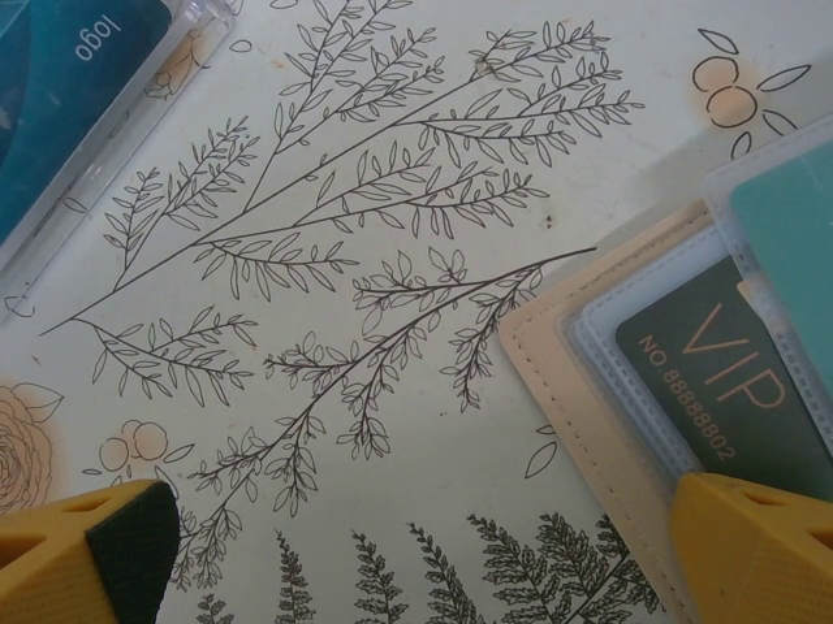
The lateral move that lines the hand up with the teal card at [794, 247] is 2.5 inches right.
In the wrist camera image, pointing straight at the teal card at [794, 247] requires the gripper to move up.
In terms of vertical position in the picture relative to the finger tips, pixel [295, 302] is further up.
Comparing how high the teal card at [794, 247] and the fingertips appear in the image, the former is higher.
